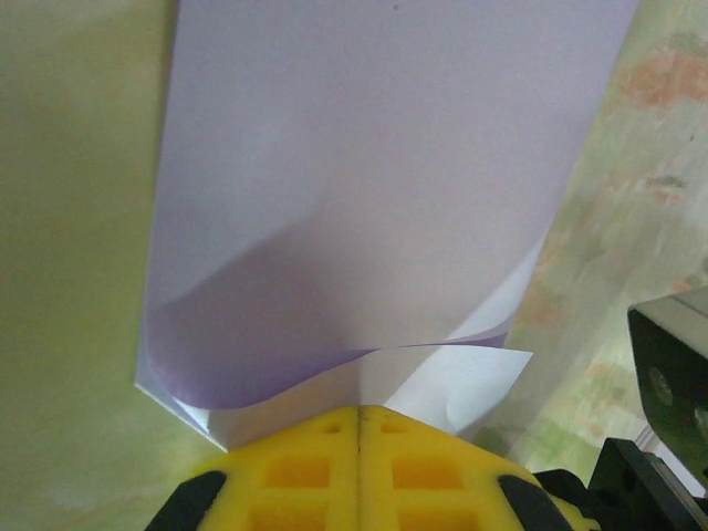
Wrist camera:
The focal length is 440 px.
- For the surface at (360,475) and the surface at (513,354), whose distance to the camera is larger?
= surface at (513,354)
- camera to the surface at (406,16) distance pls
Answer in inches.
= 2.7
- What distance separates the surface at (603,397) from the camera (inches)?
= 10.3
